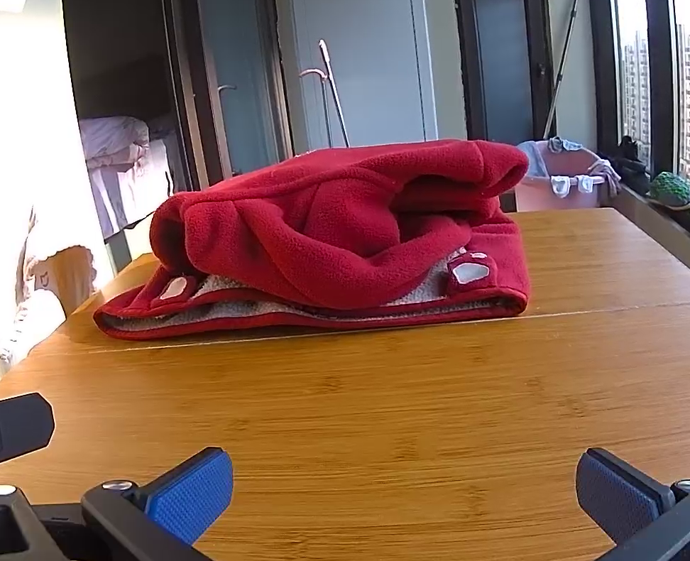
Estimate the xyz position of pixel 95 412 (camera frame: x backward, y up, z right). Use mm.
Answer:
(-325, -86, -172)

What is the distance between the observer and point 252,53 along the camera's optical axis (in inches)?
92.20

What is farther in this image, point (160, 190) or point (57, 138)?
point (160, 190)

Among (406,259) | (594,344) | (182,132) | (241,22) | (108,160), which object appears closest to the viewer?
(594,344)

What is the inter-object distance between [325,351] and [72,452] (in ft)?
0.59

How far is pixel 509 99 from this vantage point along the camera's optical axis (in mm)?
2397

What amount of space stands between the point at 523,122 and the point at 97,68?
6.301ft

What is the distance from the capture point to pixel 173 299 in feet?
1.33

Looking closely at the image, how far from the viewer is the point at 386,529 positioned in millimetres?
204

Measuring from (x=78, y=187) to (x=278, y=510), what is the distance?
895 mm

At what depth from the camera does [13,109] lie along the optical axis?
0.74 metres

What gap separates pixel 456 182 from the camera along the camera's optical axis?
0.39m

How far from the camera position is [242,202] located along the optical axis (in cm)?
39.8

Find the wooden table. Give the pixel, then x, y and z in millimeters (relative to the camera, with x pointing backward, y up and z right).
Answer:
[468,413], at (-271, -71, 65)

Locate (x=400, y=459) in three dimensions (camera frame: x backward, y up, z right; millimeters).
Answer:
(-246, -87, 26)

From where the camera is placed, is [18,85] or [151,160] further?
[151,160]

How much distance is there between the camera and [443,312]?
1.219ft

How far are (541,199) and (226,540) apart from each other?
1.93m
